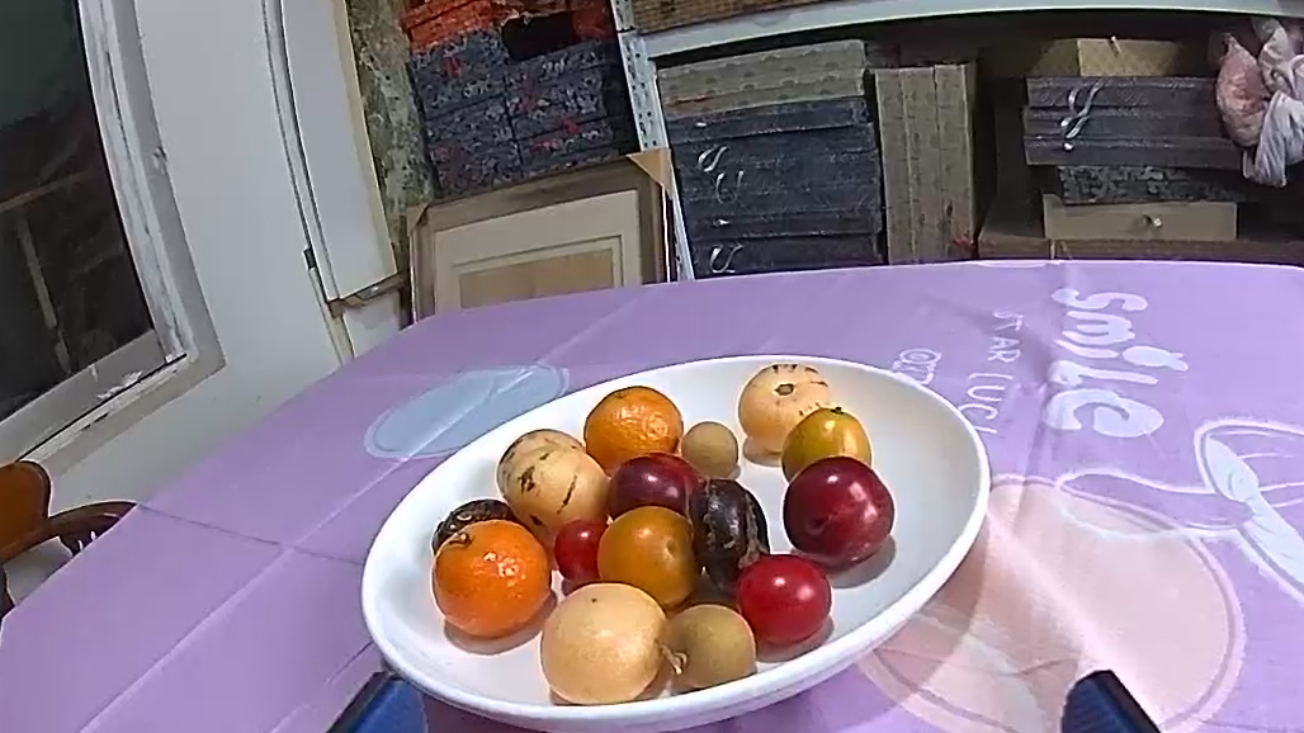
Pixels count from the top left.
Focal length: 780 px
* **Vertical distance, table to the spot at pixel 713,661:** 2.8 centimeters
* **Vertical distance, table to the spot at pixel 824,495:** 4.2 centimeters
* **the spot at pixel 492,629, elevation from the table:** 2.0 centimeters
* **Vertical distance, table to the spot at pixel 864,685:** 0.0 centimeters
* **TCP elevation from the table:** 9.3 centimeters
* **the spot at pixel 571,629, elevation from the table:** 3.8 centimeters
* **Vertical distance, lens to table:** 18.5 centimeters
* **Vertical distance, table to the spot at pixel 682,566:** 3.2 centimeters
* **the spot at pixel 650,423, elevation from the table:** 4.1 centimeters
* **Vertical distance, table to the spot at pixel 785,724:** 0.0 centimeters
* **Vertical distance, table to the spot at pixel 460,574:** 4.2 centimeters
